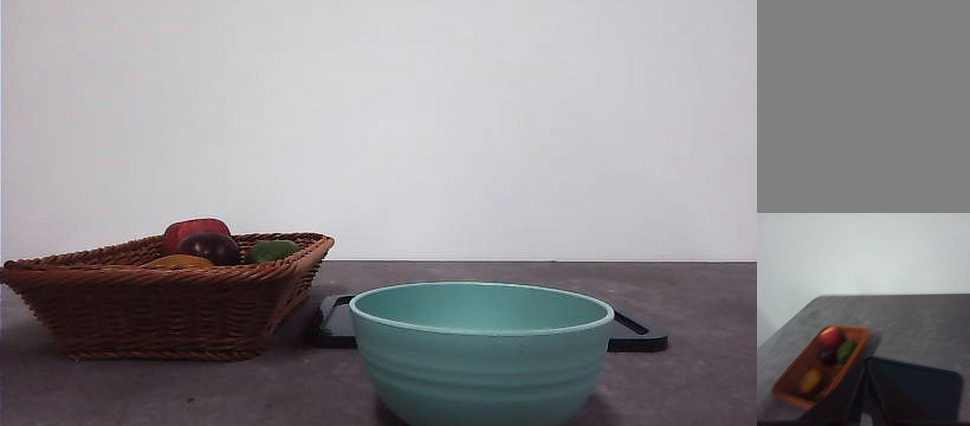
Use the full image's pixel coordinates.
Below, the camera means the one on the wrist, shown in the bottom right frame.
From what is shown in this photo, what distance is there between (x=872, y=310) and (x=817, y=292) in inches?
15.43

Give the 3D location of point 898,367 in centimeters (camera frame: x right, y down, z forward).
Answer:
(9.6, 13.4, 55.1)

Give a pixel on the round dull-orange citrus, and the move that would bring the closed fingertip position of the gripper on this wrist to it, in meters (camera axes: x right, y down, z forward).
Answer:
(810, 380), offset (-0.143, 0.134, 0.418)

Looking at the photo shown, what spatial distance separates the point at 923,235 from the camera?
67.0 cm

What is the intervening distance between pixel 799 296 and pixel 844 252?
44.5 centimetres

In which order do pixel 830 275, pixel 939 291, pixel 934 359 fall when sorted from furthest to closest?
pixel 830 275
pixel 939 291
pixel 934 359

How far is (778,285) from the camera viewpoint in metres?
1.17

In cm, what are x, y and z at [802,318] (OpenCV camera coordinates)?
(-29.1, -0.7, 96.0)

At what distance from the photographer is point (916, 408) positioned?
2.88 inches

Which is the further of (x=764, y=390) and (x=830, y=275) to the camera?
(x=830, y=275)

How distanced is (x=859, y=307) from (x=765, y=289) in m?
0.71

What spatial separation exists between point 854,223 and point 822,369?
21.15 inches

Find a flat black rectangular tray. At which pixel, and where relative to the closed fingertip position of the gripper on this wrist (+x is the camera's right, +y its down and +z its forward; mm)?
(919,386), offset (134, 135, 365)

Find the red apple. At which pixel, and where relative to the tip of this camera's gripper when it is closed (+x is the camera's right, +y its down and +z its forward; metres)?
[831,336], offset (-0.105, 0.027, 0.517)

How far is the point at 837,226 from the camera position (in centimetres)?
78.7

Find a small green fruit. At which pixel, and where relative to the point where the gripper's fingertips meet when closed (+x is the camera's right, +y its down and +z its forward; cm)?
(845, 352), offset (-5.6, 6.6, 46.1)

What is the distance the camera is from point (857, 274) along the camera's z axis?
903mm

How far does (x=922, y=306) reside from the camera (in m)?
0.75

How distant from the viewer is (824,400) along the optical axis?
0.08m

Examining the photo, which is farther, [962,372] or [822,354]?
[822,354]

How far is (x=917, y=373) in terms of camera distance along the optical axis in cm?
51.9
